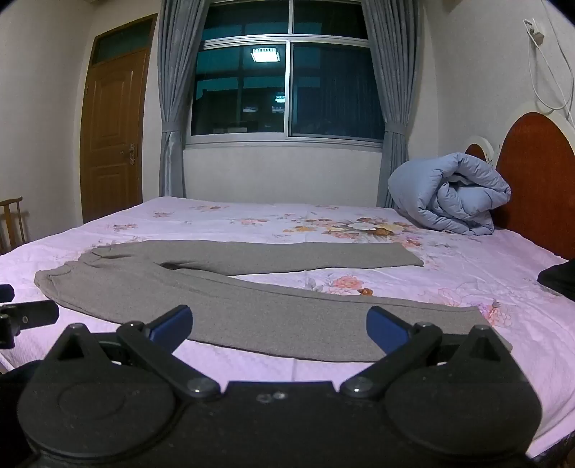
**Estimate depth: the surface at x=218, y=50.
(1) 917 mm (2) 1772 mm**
2

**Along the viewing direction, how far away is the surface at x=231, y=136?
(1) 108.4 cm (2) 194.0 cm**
2

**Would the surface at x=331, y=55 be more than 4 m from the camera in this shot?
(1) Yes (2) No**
2

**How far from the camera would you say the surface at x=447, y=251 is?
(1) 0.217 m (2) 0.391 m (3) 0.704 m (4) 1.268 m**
3

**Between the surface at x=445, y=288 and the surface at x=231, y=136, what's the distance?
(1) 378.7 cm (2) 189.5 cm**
2

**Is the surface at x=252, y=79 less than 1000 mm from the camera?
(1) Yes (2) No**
2

